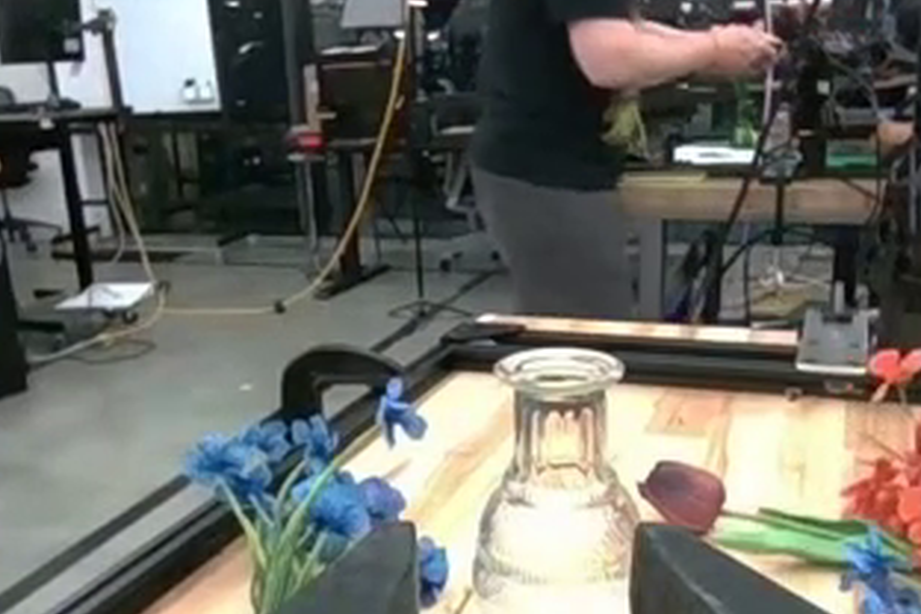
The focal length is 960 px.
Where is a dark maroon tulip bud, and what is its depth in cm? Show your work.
Position in the image: (680, 488)
Edges: (640, 481), (721, 508)
Size in the image = sqrt((721 - 640)^2 + (508 - 481)^2) = 85 px
Actual size ≈ 4.6 cm
Distance = focal length * actual size / size in the image = 960 * 4.6 / 85 = 52.0 cm
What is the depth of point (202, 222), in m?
5.78
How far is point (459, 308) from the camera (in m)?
4.47
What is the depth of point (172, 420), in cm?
331.5
